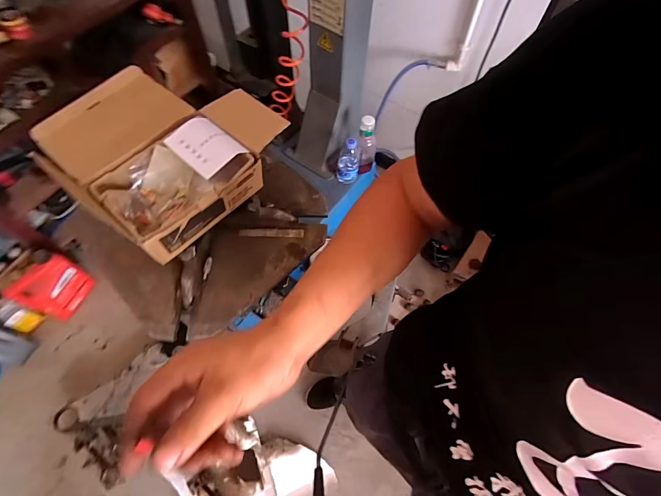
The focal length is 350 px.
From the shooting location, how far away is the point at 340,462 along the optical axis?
125.2 centimetres

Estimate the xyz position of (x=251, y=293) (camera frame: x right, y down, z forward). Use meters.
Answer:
(-0.175, 0.101, 0.781)

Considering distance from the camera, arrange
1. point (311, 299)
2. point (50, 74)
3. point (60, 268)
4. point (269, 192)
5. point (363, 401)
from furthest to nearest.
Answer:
point (60, 268), point (50, 74), point (269, 192), point (363, 401), point (311, 299)

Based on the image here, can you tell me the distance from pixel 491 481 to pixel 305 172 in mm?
1041

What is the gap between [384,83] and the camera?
5.446 feet

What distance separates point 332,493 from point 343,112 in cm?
125.6

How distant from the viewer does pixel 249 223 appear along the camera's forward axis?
856 mm

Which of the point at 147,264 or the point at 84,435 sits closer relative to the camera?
the point at 147,264

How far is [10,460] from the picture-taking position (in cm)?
123.7

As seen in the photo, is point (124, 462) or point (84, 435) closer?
point (124, 462)

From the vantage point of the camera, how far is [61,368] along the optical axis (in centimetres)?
134.8

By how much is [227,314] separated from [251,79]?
904mm

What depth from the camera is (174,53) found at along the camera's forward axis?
1.46 metres

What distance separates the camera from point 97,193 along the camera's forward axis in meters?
0.69

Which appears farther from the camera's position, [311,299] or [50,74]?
[50,74]

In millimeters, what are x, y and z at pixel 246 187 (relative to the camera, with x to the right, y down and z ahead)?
(-181, -130, 757)

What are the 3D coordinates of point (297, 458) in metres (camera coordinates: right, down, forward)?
(-0.114, 0.735, 1.231)

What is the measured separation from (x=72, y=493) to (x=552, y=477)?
1.55 metres

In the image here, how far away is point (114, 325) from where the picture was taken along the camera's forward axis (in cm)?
146.6

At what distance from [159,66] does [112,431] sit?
1.42 m

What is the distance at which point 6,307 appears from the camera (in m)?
1.31

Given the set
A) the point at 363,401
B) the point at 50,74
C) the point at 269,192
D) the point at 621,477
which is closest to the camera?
the point at 621,477

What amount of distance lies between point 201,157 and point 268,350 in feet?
1.85
